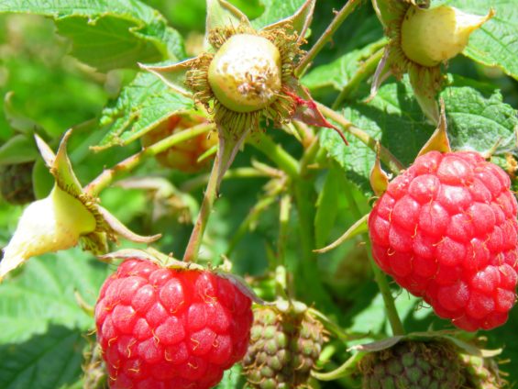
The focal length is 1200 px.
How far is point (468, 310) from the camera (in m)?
0.14
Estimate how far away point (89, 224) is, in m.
0.16
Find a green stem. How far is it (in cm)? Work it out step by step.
Location: (378, 272)
Opposite edges: (343, 177), (400, 335)
Size in pixels = √((400 − 343)² + (335 − 177)²) = 168 px
True size ≈ 2.3 cm
Distance from the camera = focal length × true size / size in pixels = 1200 × 2.3 / 168 = 16.4 cm
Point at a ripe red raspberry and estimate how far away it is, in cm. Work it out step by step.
Location: (452, 238)
Opposite edges: (417, 159), (490, 327)
Size in pixels = √((490 − 417)² + (327 − 159)²) = 183 px
True size ≈ 2.2 cm
Distance from the camera = focal length × true size / size in pixels = 1200 × 2.2 / 183 = 14.4 cm
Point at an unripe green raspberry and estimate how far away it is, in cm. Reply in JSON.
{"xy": [413, 384], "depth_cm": 15.7}
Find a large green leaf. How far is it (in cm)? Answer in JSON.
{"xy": [413, 131], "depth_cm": 16.4}
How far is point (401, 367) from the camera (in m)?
0.16
